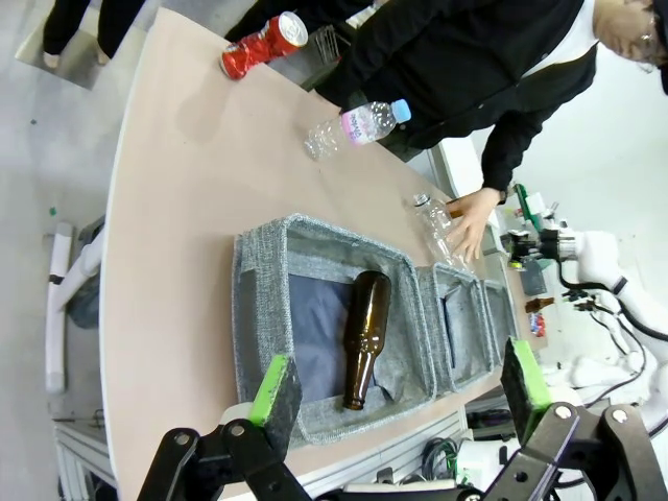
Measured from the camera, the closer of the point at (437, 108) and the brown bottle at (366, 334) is the brown bottle at (366, 334).
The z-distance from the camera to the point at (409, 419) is 60.2 cm.
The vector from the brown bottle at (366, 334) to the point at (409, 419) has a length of 23.9 cm.
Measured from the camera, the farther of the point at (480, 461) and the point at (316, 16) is the point at (316, 16).
